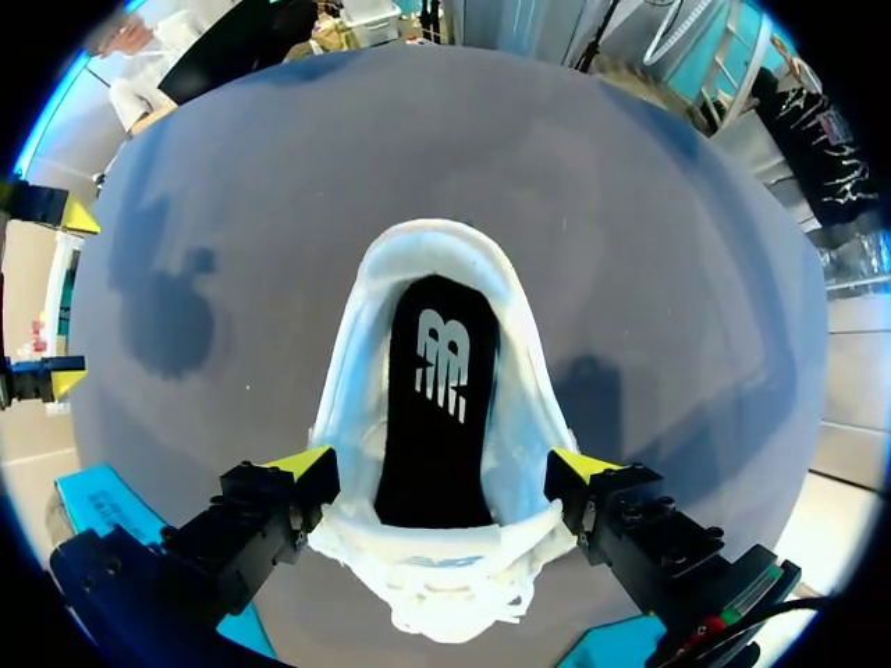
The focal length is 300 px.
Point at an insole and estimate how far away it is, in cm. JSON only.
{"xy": [443, 337], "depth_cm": 15.5}
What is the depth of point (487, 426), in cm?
15.3
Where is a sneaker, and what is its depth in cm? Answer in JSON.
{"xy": [440, 418], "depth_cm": 15.7}
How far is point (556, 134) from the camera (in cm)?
20.3
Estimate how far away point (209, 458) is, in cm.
20.0
